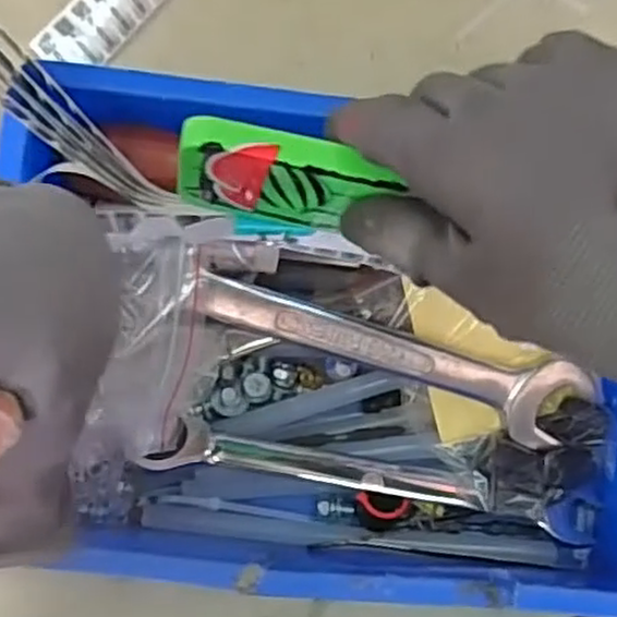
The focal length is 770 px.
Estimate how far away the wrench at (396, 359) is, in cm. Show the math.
Opposite edges: (194, 302), (596, 400)
Physical size across the view ≈ 19.2 cm
Size in pixels = √((596 - 194)² + (400 - 302)²) = 414 px
Depth = focal length × physical size / size in pixels = 770 × 19.2 / 414 = 35.7 cm
